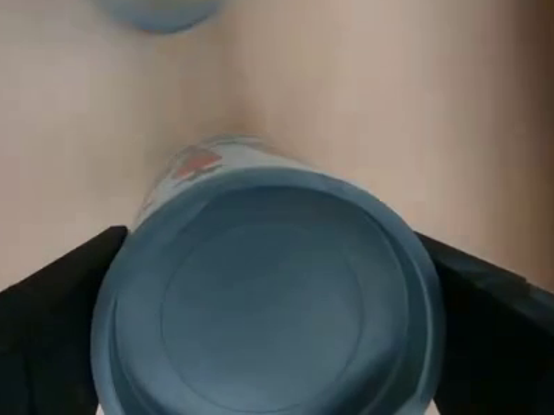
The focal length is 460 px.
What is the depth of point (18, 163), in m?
0.183
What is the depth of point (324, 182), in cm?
7.7
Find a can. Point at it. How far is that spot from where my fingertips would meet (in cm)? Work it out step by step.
Where the fingertips would meet: pixel (264, 241), depth ≈ 10.9 cm
Can: pixel (270, 314), depth ≈ 8.5 cm
Ahead = object depth − fingertip depth = 8.5 − 10.9 = -2.4 cm
Right of the fingertips ≈ -0.1 cm
Down from the fingertips ≈ 0.9 cm
Total distance = √(ahead² + right² + down²) = √((-2.4)² + (-0.1)² + 0.9²) = 2.6 cm
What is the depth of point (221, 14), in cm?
18.5
